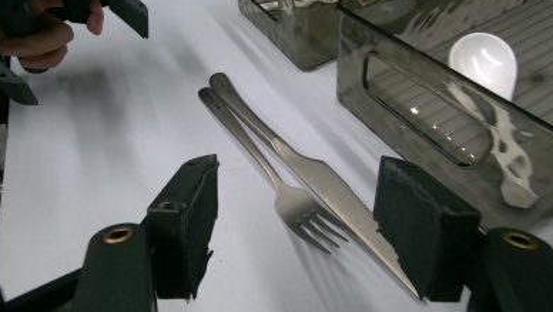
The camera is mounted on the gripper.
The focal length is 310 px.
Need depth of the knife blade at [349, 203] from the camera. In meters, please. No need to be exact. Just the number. 0.19
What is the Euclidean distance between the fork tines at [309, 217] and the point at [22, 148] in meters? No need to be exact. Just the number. 0.26
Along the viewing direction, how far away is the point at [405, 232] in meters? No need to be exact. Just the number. 0.09
